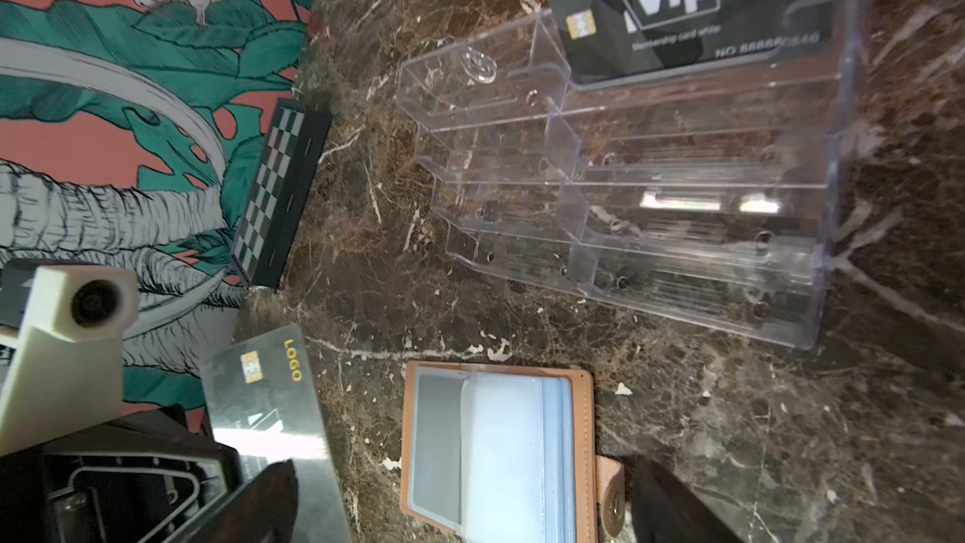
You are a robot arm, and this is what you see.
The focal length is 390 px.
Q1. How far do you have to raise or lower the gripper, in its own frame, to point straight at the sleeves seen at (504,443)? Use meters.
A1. down by 0.116 m

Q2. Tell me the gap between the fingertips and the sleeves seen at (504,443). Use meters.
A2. 0.159 m

